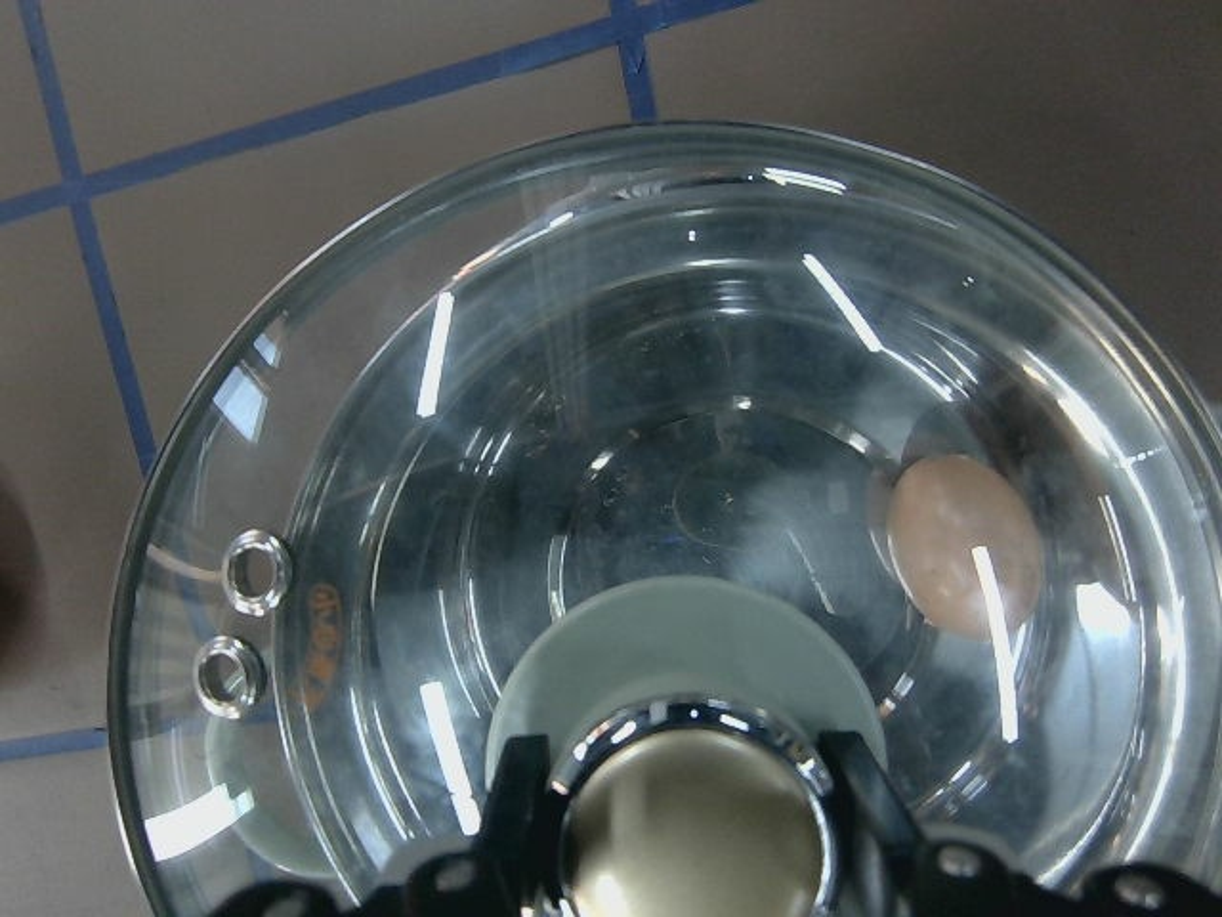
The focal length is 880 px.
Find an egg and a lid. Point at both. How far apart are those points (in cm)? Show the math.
Egg: at (965, 545), depth ≈ 21.5 cm
Lid: at (774, 362), depth ≈ 22.2 cm
Gap in the image plane ≈ 6.4 cm
Depth gap = 22.2 - 21.5 = 0.7 cm
Distance = sqrt(gap in the image plane^2 + depth gap^2) = sqrt(6.4^2 + 0.7^2) = 6.4 cm
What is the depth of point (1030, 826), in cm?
21.5
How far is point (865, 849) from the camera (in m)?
0.124
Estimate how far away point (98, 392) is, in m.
0.384
